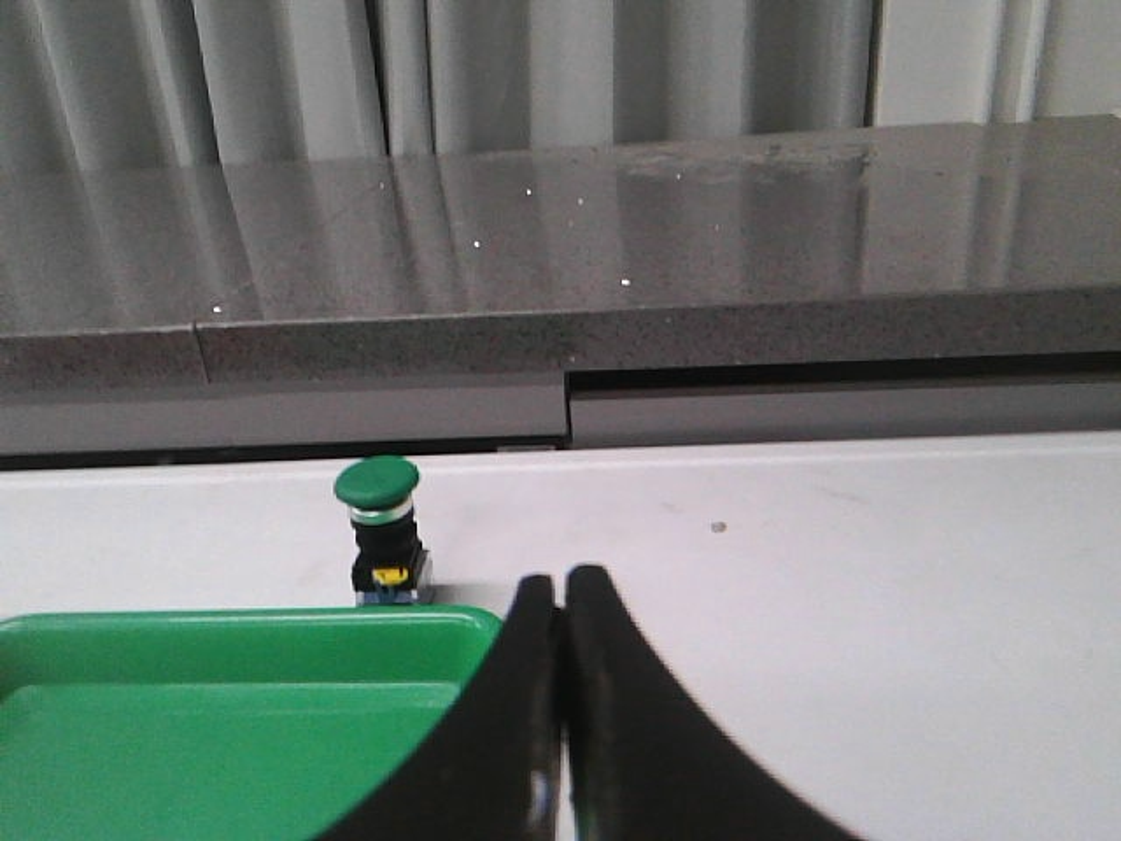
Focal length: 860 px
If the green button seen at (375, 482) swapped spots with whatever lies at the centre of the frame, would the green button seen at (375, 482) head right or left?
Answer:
right
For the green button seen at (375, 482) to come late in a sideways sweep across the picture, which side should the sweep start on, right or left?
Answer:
right
